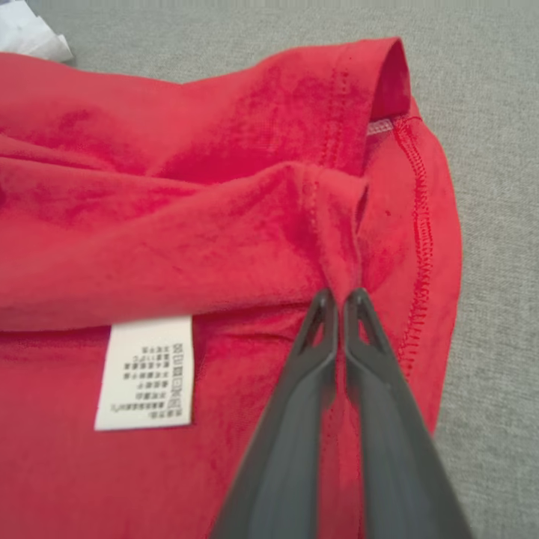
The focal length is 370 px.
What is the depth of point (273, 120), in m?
0.14
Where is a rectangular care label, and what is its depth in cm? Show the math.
Position in the image: (147, 371)
Endpoints: (140, 322), (146, 428)
Span in the image = √((146 − 140)² + (428 − 322)²) = 106 px
Physical span ≈ 3.0 cm
Distance from the camera = focal length × physical span ÷ span in the image = 370 × 3.0 ÷ 106 = 10.5 cm
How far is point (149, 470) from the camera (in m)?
0.10
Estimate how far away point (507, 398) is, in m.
0.12
